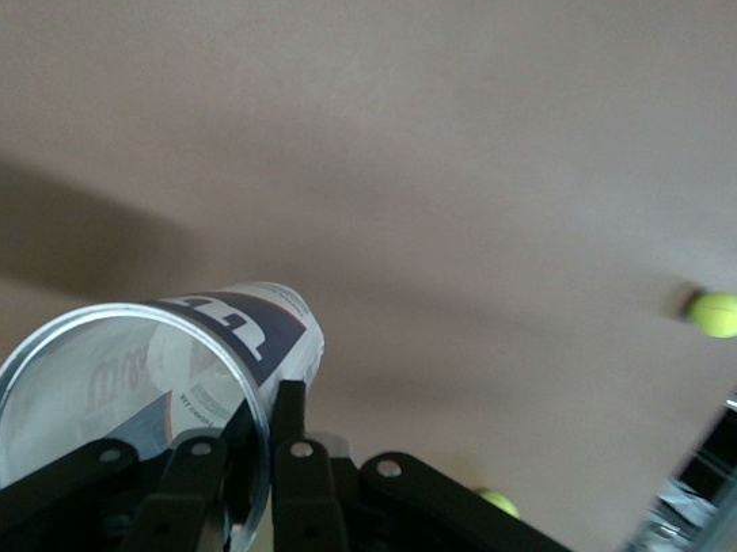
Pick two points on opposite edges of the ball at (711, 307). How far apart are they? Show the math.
Actual span ≈ 6.3 cm
Endpoints: (711, 293), (711, 335)
Apparent span = 335 - 293 = 42 px
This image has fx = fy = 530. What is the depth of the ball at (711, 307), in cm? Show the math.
Distance = focal length · actual span / apparent span = 530 · 6.3 / 42 = 79.5 cm
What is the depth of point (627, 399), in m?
0.843
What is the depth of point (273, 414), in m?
0.142
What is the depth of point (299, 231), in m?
0.445
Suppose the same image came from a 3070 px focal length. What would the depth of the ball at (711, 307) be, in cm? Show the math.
Distance = focal length · actual span / apparent span = 3070 · 6.3 / 42 = 460.5 cm
